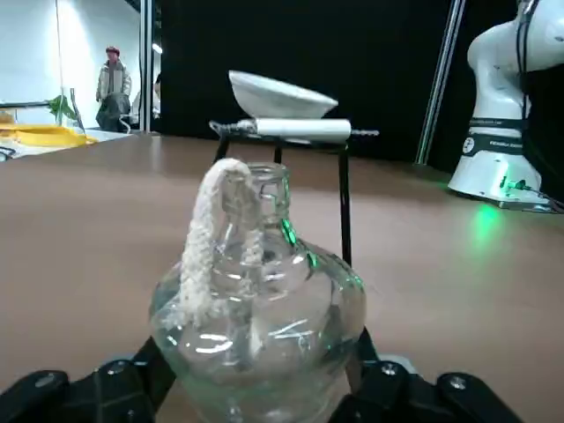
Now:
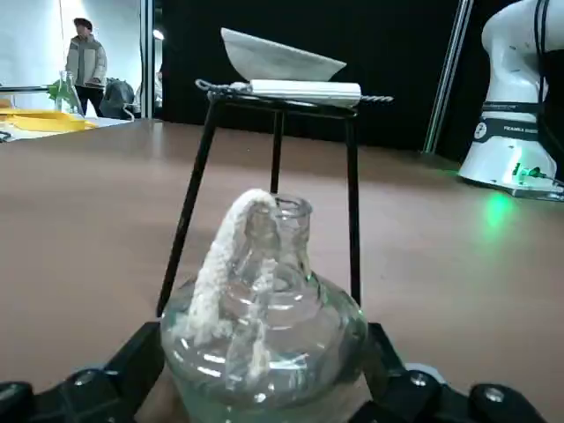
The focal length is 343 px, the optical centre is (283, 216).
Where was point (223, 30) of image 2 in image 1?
[231, 73]
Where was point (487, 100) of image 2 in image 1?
[474, 116]
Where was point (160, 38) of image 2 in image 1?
[159, 51]
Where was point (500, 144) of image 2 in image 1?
[487, 158]
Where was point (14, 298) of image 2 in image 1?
[38, 311]
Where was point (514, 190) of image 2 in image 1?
[501, 202]
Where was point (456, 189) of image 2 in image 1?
[446, 201]
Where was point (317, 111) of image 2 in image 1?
[312, 147]
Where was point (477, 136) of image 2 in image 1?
[465, 150]
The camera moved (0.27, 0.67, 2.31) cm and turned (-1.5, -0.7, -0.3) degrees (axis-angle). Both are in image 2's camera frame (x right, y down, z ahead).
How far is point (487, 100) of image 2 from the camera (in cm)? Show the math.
In image 1: (474, 116)
Lens distortion: small
With the camera's turn undone = (474, 116) rotated by (1.5, 0.7, 0.3) degrees = (482, 106)
Disparity in y = 106 − 100 = 6 px, too small to triangulate
Depth by eye ≈ 75.5 cm
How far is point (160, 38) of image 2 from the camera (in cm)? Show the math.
In image 1: (159, 51)
Lens distortion: small
With the camera's turn undone = (159, 51) rotated by (1.5, 0.7, 0.3) degrees = (163, 40)
Disparity in x = 163 − 160 = 3 px, too small to triangulate
Depth by eye ≈ 121.4 cm
